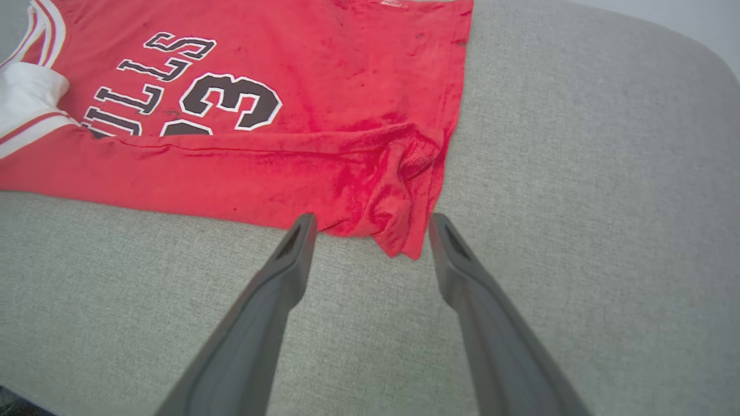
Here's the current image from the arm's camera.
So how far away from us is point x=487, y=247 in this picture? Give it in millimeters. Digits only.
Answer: 188
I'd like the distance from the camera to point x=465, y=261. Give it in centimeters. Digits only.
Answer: 8.1
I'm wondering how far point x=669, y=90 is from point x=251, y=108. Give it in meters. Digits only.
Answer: 0.371
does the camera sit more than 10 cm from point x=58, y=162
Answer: Yes.
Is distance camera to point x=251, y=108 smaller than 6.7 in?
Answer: No.
